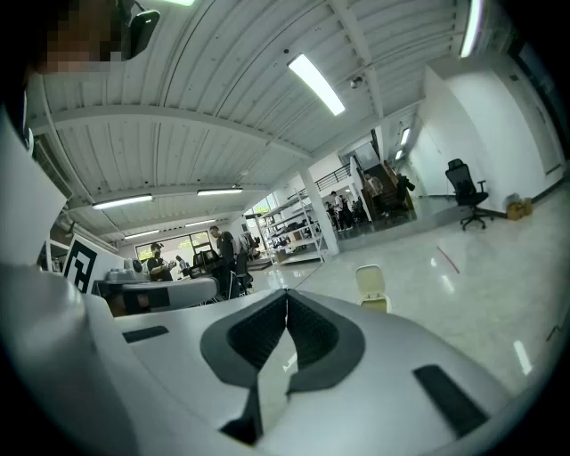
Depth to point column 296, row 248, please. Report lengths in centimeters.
Maybe 491.5 cm.

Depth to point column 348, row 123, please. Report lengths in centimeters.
Maybe 245.4 cm.

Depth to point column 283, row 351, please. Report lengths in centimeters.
Maybe 99.6 cm.

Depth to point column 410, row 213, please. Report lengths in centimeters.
Maybe 300.5 cm.

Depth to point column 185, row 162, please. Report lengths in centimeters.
Maybe 205.1 cm.

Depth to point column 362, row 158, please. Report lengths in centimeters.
Maybe 762.5 cm.

